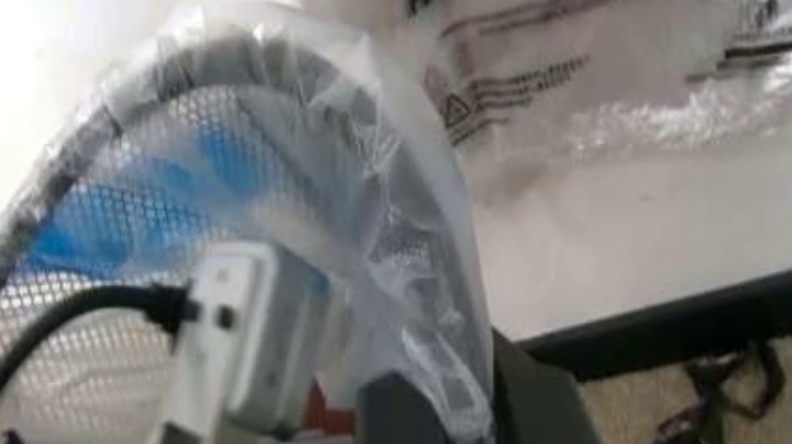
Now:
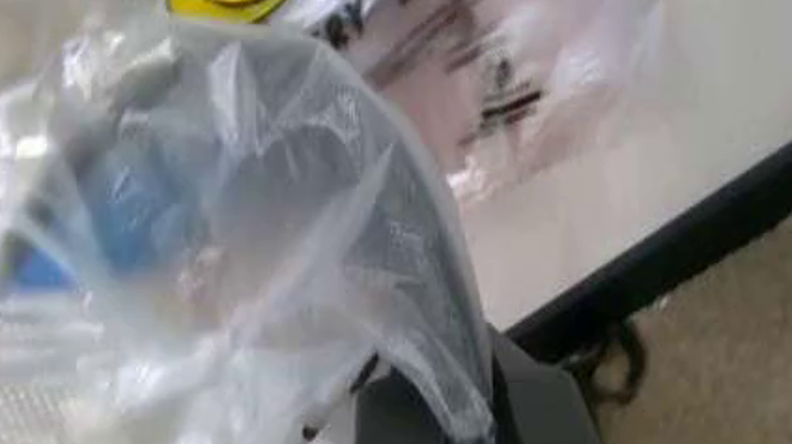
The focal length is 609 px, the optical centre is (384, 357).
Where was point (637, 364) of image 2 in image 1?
[774, 386]
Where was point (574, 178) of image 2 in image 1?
[764, 172]
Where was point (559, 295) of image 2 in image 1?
[707, 292]
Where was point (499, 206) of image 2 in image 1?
[682, 173]
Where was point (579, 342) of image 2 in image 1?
[713, 347]
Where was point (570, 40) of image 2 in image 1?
out of view
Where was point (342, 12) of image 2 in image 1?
out of view
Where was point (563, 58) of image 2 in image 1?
out of view
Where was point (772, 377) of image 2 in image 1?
out of view
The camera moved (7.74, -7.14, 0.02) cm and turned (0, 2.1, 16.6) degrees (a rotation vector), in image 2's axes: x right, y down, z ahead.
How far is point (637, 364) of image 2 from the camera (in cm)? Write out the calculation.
Same point in image 1: (774, 386)
Lens distortion: small
Without the rotation = (774, 386) rotated by (0, -2.1, -16.6) degrees = (736, 278)
Shift in x = 736 - 637 = 99 px
Pixels from centre = 736 - 384 = 352 px
Depth = (focal length * move right - pixels from centre * move ahead) / shift = (609 * 7.74 - 352 * 0.02) / 99 = (4713.66 - 7.04) / 99 = 4706.62 / 99 = 47.5 cm
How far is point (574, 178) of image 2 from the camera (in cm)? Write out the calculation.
Same point in image 1: (764, 172)
Lens distortion: small, but non-square pixels can throw off triangulation
Depth ≈ 42.9 cm
